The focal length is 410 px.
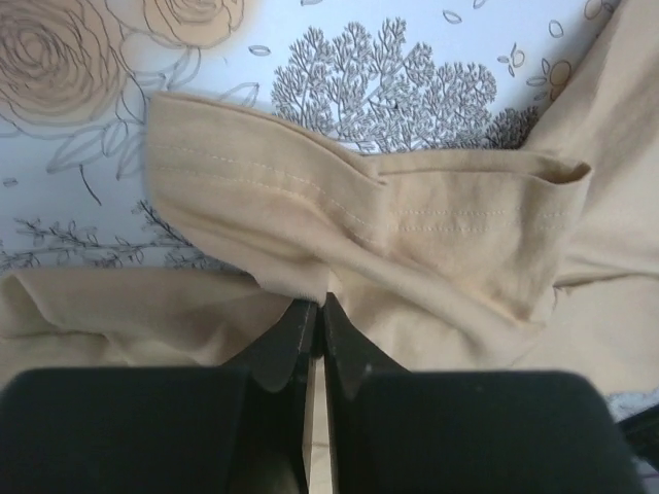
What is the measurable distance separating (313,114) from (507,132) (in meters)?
0.09

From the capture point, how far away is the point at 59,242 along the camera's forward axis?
0.398 ft

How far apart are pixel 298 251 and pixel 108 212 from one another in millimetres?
60

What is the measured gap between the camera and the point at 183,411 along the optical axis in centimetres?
3.1

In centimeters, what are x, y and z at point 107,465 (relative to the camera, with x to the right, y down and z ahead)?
(-1.5, 1.6, 2.9)

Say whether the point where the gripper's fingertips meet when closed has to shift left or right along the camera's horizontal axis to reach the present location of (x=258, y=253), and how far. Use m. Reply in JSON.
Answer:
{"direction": "left", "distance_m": 0.019}

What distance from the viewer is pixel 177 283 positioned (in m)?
0.14

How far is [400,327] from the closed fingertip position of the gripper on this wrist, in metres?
0.04

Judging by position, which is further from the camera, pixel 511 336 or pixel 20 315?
pixel 511 336

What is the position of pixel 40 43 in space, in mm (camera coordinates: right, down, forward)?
(-69, -51, 98)

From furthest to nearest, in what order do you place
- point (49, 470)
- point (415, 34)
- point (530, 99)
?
point (530, 99) > point (415, 34) > point (49, 470)

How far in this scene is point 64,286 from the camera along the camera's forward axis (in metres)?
0.12

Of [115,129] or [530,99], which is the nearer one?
[115,129]

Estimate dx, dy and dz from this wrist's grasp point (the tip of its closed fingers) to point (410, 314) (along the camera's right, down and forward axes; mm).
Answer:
(38, 8, 16)

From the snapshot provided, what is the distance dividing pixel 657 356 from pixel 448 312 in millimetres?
237

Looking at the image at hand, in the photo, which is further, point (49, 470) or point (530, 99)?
point (530, 99)

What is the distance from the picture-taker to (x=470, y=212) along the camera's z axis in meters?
0.16

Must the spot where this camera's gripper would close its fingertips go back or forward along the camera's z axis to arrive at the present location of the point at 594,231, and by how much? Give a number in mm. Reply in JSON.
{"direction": "forward", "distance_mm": 51}

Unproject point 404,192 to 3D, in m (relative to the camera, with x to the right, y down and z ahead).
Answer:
(0.032, -0.022, 0.155)

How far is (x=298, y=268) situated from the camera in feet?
0.45

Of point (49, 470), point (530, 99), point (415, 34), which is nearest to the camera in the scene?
point (49, 470)

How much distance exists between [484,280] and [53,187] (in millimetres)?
165

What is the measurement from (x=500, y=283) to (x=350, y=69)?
113 millimetres

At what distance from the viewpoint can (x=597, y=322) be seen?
247mm

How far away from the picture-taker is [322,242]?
136mm

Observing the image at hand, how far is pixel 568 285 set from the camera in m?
0.23

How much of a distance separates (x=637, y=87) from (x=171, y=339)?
0.694 ft
